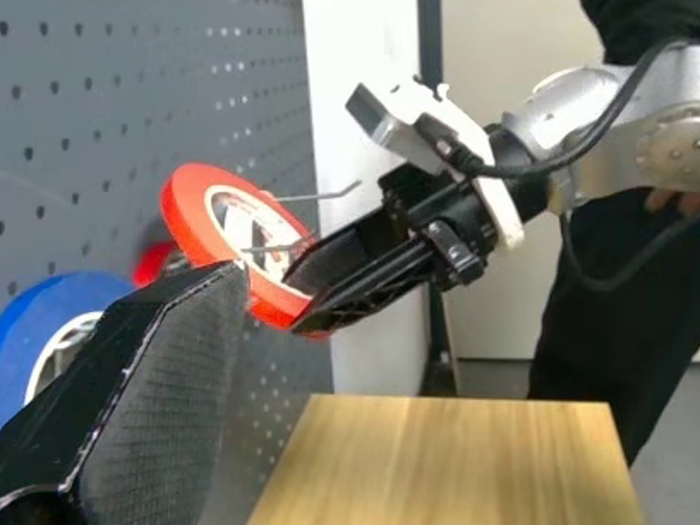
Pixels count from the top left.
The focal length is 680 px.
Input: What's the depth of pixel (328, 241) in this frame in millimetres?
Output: 355 mm.
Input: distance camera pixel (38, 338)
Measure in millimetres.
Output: 280 mm.
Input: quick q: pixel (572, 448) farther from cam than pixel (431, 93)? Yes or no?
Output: Yes.
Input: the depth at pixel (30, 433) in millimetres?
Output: 67 mm.
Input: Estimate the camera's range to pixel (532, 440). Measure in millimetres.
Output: 571 mm.
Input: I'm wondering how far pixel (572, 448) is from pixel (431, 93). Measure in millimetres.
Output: 372 mm.
